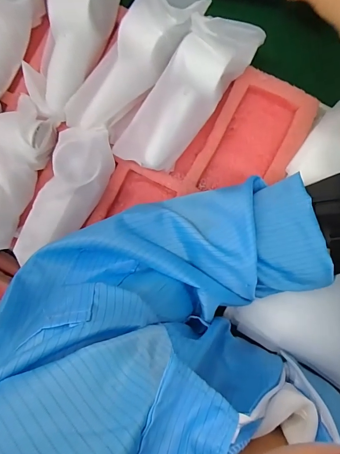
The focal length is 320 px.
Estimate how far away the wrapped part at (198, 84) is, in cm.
35.7
